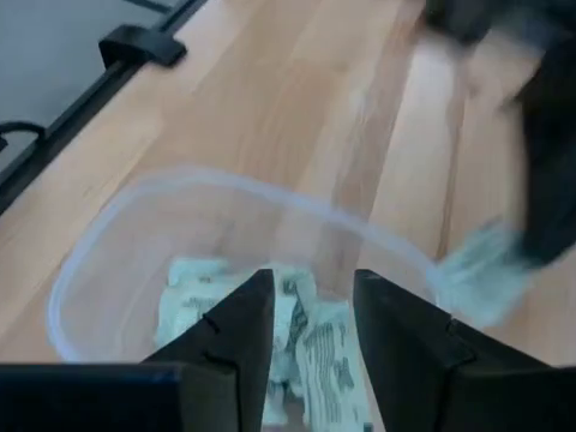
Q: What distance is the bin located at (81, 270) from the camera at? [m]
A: approximately 0.182m
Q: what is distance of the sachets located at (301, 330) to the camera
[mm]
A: approximately 167mm
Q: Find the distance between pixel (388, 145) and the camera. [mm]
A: approximately 261mm
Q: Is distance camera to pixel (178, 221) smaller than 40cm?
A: yes
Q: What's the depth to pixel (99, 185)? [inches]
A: approximately 8.3in
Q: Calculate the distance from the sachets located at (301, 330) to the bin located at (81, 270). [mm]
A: approximately 109mm
